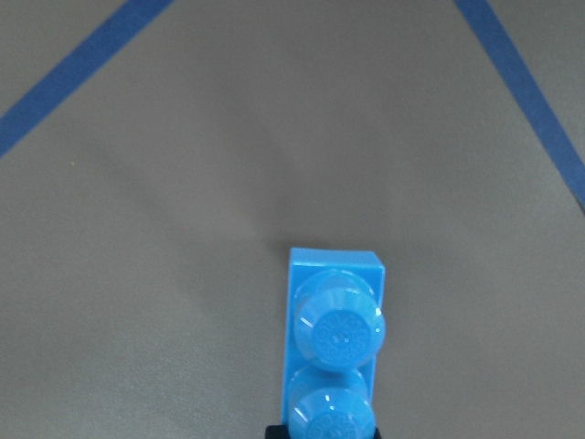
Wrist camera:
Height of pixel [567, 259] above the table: 0.0 cm
